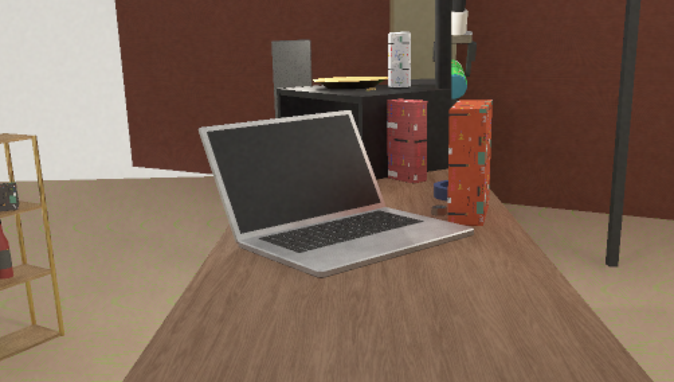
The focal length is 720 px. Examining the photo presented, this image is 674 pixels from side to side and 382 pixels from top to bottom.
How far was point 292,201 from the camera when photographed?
122.8cm

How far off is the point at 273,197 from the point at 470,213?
0.337 metres

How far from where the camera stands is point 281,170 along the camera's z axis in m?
1.239

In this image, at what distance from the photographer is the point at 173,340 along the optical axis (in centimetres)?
78.8

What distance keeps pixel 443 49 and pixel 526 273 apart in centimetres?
103.5

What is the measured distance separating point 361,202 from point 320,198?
9.0 centimetres

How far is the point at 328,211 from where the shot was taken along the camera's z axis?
1263 millimetres

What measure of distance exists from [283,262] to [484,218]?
0.392 m

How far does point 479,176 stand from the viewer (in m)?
1.217

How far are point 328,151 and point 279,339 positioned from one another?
22.78 inches

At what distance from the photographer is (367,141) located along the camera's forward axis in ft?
5.351

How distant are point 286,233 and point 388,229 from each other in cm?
16.7

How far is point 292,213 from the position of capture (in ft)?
4.001

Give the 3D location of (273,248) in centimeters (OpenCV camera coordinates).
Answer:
(-9.8, 8.7, 109.6)

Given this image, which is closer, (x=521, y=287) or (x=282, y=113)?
(x=521, y=287)

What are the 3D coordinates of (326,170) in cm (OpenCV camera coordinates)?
(-1.8, -3.7, 129.5)

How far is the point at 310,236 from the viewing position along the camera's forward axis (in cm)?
115.4

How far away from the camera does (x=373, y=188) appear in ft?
4.397

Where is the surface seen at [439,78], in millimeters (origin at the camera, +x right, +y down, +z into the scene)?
(271, -295, 1938)
